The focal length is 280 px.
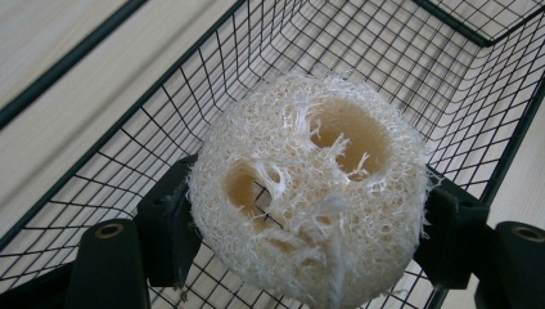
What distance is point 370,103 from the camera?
0.244 ft

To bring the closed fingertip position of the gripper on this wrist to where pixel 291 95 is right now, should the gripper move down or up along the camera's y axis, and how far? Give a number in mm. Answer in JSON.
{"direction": "up", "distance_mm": 23}

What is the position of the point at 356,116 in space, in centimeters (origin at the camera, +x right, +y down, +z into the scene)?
(2.2, -1.0, 7.5)

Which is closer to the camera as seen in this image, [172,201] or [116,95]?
[172,201]

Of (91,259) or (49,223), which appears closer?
(91,259)

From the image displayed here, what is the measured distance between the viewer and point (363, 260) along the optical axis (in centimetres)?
6.2

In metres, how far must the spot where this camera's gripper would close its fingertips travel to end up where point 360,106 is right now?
0.047

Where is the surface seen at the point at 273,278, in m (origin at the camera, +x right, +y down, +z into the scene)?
(0.000, 0.028, 0.062)

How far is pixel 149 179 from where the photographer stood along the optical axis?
0.605 feet

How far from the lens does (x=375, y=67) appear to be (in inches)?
8.79

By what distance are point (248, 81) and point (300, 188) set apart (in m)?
0.159

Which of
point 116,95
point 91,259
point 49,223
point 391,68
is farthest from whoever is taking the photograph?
point 391,68

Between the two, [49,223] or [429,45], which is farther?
[429,45]

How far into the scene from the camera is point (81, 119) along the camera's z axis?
7.58 inches

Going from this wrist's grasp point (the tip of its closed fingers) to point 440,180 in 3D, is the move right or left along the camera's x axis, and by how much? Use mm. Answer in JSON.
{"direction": "right", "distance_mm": 37}

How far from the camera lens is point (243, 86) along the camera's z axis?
0.208m

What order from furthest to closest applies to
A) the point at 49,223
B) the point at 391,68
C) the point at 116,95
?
the point at 391,68 → the point at 116,95 → the point at 49,223

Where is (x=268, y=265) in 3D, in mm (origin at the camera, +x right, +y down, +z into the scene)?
(-1, 25, 62)

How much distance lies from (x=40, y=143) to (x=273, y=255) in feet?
0.663

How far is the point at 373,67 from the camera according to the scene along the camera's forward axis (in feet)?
0.732

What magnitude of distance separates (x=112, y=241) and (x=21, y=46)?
22.4cm

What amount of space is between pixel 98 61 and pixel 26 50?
0.050 m

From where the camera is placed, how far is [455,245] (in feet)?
0.226

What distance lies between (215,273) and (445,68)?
0.782 ft

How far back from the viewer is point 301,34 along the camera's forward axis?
22.4 centimetres

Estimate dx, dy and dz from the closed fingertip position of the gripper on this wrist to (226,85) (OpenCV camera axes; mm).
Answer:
(-43, -59, 93)

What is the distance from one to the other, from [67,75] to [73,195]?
87 millimetres
